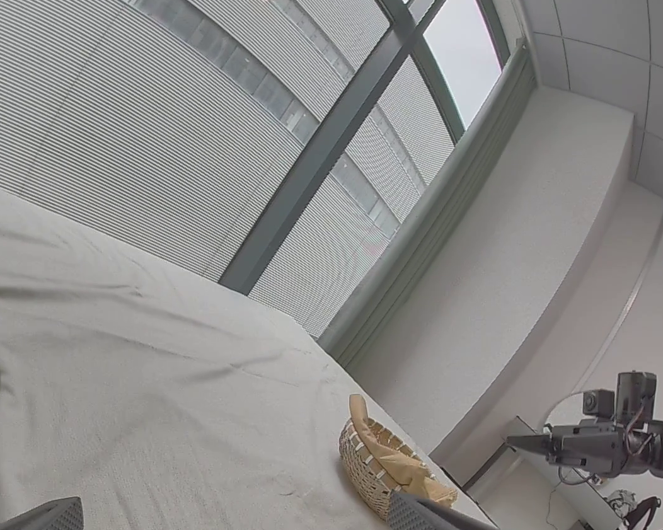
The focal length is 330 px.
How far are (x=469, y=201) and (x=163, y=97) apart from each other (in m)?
1.942

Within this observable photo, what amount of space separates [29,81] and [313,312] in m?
1.679

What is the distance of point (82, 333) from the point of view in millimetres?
375

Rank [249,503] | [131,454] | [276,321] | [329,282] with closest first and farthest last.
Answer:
1. [131,454]
2. [249,503]
3. [276,321]
4. [329,282]

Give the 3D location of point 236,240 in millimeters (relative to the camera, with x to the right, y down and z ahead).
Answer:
(-434, -124, 1494)

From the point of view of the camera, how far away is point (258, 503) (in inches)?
13.03

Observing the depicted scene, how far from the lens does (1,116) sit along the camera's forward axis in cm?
65.8

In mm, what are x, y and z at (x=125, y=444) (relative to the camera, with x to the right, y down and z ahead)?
(-215, 191, 267)

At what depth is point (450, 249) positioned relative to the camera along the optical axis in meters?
2.243

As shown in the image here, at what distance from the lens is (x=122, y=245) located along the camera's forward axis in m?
0.943

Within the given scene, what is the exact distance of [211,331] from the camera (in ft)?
2.461

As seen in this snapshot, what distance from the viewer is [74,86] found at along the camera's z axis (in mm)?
803

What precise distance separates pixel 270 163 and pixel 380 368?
55.73 inches

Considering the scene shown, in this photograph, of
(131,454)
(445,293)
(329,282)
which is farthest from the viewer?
(445,293)

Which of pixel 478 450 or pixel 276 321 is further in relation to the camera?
pixel 478 450

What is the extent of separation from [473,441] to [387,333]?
1046 mm

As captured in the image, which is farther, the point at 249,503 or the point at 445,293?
the point at 445,293

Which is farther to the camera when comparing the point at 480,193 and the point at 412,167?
the point at 480,193

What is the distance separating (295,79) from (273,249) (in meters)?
0.763

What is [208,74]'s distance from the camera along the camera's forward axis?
1120 millimetres

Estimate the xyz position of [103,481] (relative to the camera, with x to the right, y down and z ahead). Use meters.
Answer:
(-0.203, 0.199, 0.207)

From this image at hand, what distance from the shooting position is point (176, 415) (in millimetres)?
373

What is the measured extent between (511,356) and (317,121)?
1.647m
